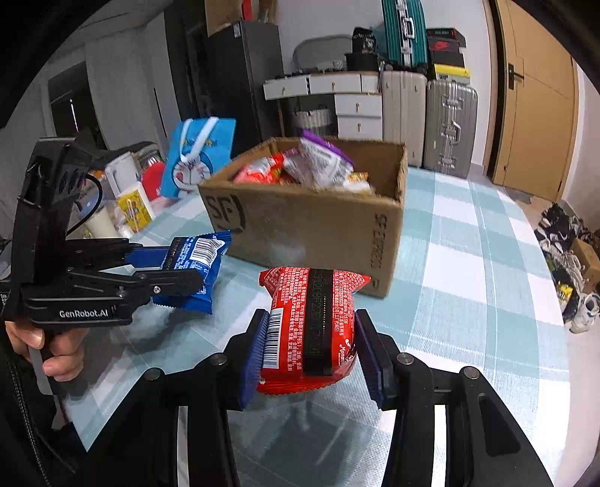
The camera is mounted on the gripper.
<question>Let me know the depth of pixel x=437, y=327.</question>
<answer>17.7cm.</answer>
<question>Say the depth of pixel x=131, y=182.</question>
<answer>71.2cm.</answer>
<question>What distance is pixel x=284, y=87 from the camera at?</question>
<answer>140.5cm.</answer>
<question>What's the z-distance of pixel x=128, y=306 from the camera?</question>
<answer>11.2cm.</answer>
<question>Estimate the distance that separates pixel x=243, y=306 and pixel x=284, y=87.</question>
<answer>182.4cm.</answer>
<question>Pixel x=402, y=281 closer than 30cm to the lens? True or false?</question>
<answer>True.</answer>
